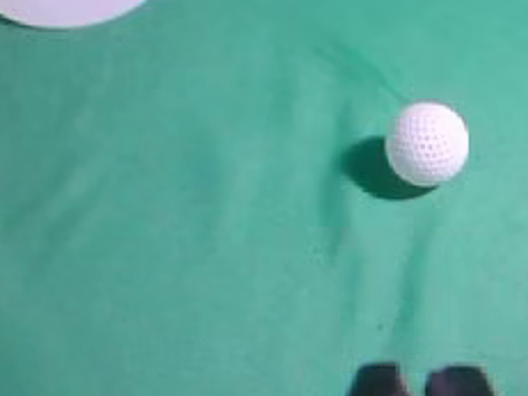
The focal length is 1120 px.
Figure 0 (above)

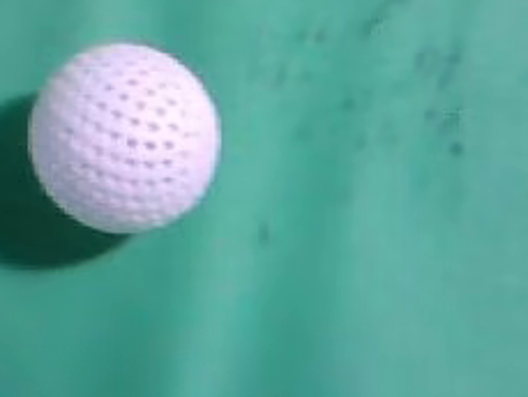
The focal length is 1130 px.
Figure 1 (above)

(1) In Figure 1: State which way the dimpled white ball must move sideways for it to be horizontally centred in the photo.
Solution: Right
